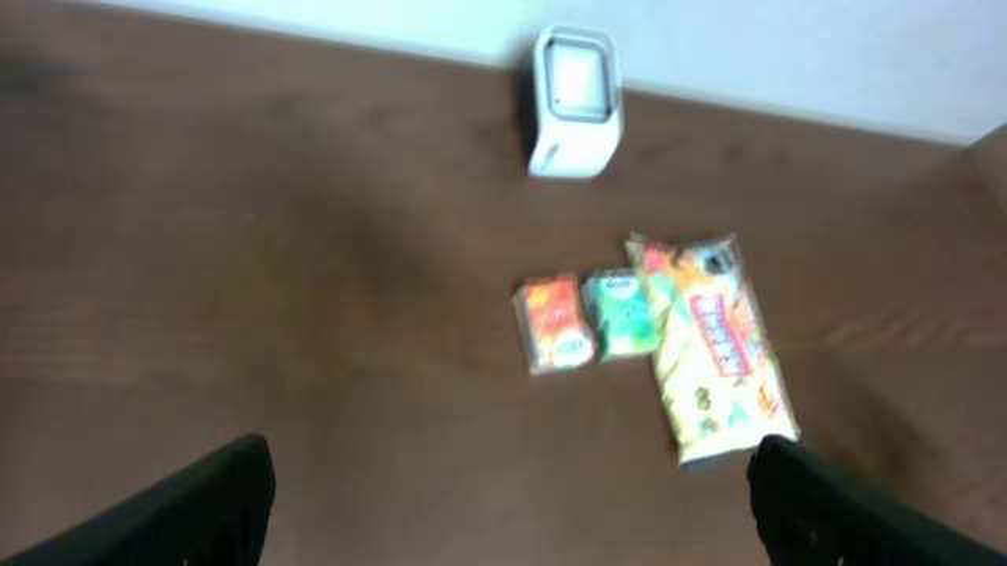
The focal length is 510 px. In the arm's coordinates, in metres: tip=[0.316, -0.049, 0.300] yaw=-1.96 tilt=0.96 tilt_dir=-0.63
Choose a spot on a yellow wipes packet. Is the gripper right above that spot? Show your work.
Yellow wipes packet: at (726, 401)
Spot straight below the gripper: (363, 516)
Error right in the picture ≈ 0.291 m
Error up in the picture ≈ 0.096 m
Picture right, in the arm's axes = (cos(yaw), sin(yaw)) = (cos(-1.96), sin(-1.96)) = (-0.379, -0.925)
Picture up, in the arm's axes = (-sin(yaw), cos(yaw)) = (0.925, -0.379)
Move = error right × picture right + error up × picture up = 0.291 × (-0.379, -0.925) + 0.096 × (0.925, -0.379) = (-0.021, -0.306) m
New position = tip + move = (0.316, -0.049) + (-0.021, -0.306) = (0.295, -0.355) m
Length of the move = √((-0.021)² + (-0.306)²) = 0.307 m
Lined up (within 0.02 m)? 0.307 ≥ 0.02, so no
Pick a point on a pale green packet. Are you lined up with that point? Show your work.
Pale green packet: at (617, 308)
Spot straight below the gripper: (363, 516)
Error right in the picture ≈ 0.198 m
Error up in the picture ≈ 0.174 m
Picture right, in the arm's axes = (cos(yaw), sin(yaw)) = (cos(-1.96), sin(-1.96)) = (-0.379, -0.925)
Picture up, in the arm's axes = (-sin(yaw), cos(yaw)) = (0.925, -0.379)
Move = error right × picture right + error up × picture up = 0.198 × (-0.379, -0.925) + 0.174 × (0.925, -0.379) = (0.086, -0.249) m
New position = tip + move = (0.316, -0.049) + (0.086, -0.249) = (0.402, -0.298) m
Length of the move = √(0.086² + (-0.249)²) = 0.263 m
Lined up (within 0.02 m)? 0.263 ≥ 0.02, so no
